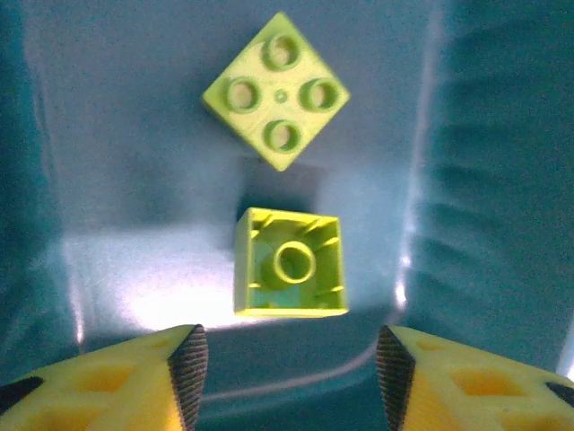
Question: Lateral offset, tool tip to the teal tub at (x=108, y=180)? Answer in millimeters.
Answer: 58 millimeters to the left

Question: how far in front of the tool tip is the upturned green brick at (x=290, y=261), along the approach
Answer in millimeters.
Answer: Around 33 millimeters

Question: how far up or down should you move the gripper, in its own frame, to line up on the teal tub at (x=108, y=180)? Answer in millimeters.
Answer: 33 millimeters up

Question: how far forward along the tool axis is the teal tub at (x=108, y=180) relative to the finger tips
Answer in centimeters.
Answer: Around 3.4 centimeters

